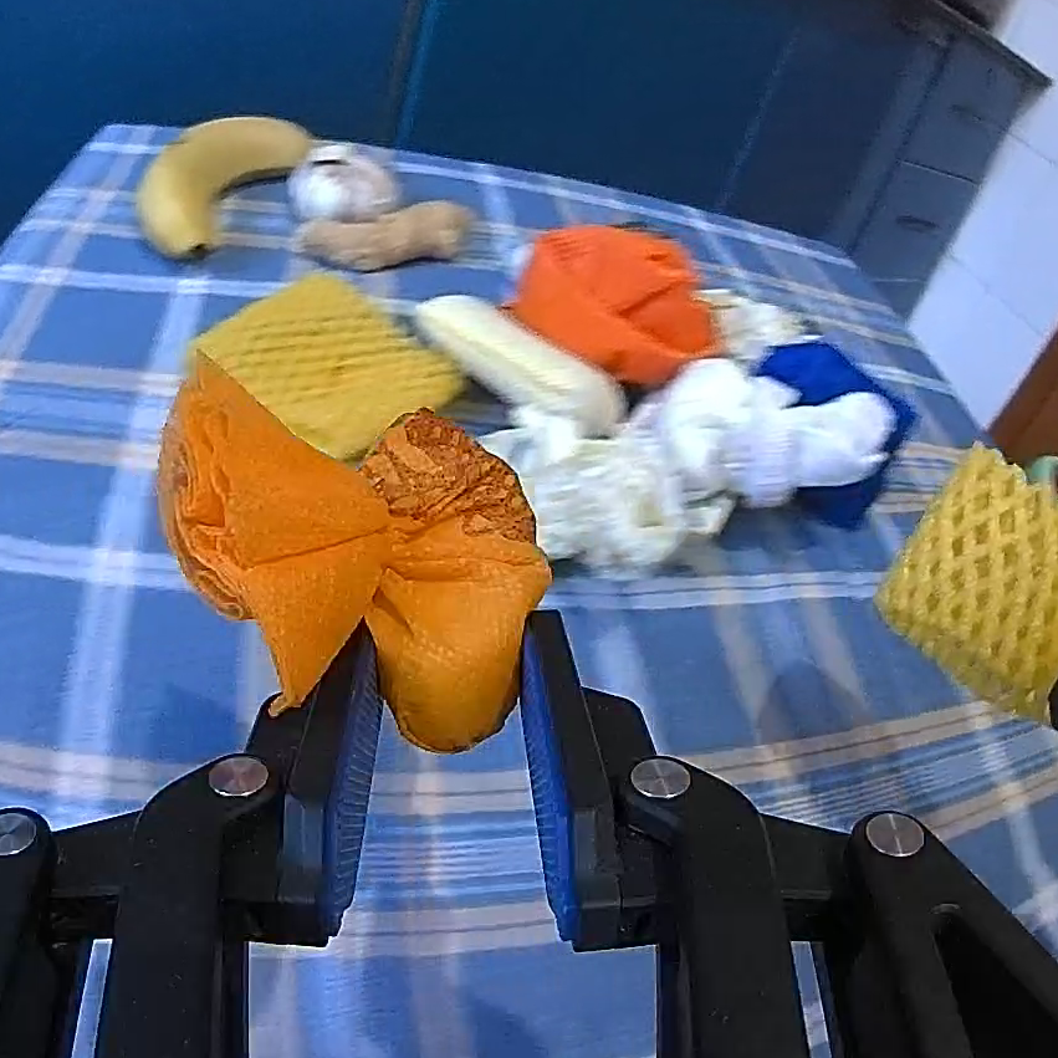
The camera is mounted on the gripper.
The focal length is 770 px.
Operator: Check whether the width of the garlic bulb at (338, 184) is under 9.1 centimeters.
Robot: yes
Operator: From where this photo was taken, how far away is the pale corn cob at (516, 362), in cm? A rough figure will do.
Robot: It's 27 centimeters away.
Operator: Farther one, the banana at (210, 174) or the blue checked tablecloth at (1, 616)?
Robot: The banana is the more distant one.
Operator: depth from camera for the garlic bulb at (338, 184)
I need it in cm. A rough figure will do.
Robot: I'd say 36 centimeters.
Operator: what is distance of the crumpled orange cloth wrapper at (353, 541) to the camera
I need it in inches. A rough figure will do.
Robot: I'd estimate 4 inches.
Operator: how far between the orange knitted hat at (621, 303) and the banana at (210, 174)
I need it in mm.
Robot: Somewhere around 217 millimeters.
